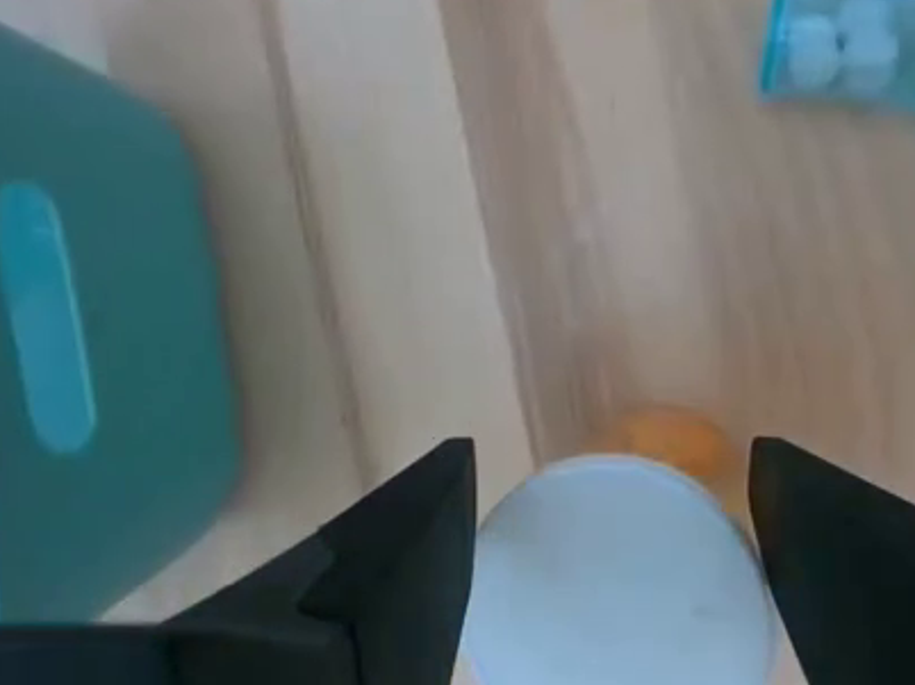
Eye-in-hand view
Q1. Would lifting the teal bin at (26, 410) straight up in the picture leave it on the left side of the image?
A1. Yes.

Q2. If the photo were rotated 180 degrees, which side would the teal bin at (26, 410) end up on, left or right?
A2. Right.

